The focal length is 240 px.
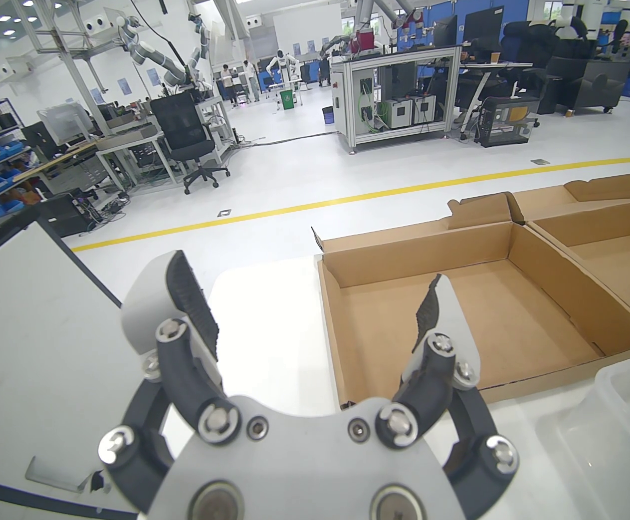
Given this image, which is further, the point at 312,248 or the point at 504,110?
the point at 504,110

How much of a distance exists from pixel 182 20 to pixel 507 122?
15.366 feet

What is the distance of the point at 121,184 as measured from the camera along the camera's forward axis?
10.405 feet

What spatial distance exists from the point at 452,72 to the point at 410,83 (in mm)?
626

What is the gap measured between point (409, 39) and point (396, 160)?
1654mm

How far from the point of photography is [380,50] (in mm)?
2538

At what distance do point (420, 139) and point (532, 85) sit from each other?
1324 millimetres

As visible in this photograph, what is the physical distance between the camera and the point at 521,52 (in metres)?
2.651

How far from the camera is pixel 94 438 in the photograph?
1.232 feet

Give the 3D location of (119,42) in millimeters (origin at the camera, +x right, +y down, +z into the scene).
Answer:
(-2559, -2869, 2779)

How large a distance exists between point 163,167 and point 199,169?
3.384 feet

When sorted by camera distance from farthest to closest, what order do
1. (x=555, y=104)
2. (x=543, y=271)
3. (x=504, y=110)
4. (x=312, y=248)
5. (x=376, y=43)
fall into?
(x=555, y=104)
(x=376, y=43)
(x=504, y=110)
(x=312, y=248)
(x=543, y=271)

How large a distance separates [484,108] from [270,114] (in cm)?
418.2

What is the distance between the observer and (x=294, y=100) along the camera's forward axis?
5485mm

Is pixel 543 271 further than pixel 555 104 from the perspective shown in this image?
No

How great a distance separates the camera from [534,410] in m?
0.231

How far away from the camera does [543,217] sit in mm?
368

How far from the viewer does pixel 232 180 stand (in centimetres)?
292.0

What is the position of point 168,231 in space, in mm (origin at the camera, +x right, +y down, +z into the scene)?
(-1395, -273, 2199)

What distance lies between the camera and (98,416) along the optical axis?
40.3 cm

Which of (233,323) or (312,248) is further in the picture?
(312,248)

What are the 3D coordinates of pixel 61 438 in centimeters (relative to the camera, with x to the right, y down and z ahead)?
(-41.0, 28.8, 32.6)

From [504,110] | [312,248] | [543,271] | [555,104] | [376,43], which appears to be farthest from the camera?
[555,104]
